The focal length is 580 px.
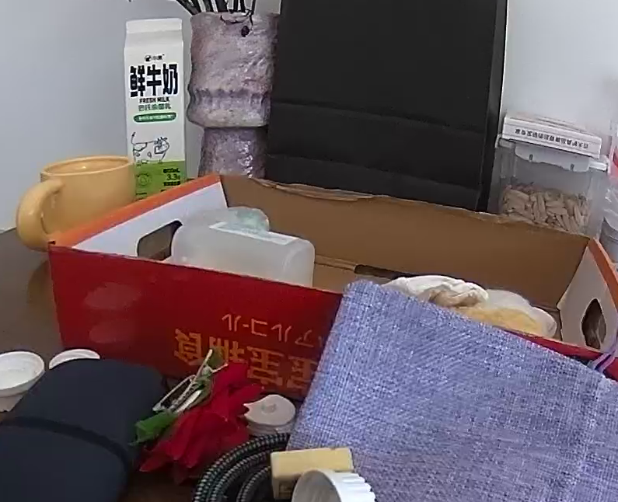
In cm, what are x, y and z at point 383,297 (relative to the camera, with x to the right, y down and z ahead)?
(3.3, 2.0, 25.4)

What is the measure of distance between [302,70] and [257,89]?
0.063 meters

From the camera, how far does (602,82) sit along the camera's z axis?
2.017ft

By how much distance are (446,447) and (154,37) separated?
2.039ft

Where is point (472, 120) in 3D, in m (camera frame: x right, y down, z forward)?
(0.171, -0.145, 0.590)

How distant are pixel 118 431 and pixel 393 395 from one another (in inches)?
4.71

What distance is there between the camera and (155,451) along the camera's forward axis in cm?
22.5

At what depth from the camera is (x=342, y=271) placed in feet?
1.638

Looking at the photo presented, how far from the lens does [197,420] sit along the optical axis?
0.720 ft

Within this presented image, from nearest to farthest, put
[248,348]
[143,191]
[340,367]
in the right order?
1. [340,367]
2. [248,348]
3. [143,191]

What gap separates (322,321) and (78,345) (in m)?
0.161

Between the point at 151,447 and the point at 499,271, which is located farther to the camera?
the point at 499,271

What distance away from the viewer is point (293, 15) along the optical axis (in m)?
0.649

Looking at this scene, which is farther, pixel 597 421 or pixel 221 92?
pixel 221 92

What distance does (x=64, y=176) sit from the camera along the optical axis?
0.504 m

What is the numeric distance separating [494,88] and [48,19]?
0.790 meters

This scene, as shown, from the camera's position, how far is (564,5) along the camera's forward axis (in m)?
0.611

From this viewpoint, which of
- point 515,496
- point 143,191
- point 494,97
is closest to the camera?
point 515,496

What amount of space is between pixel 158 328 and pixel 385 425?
0.452ft

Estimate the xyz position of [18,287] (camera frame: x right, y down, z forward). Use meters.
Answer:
(-0.243, 0.021, 0.444)

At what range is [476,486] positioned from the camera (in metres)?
0.197

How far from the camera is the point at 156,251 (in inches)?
16.65

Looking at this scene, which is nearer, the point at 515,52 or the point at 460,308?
the point at 460,308
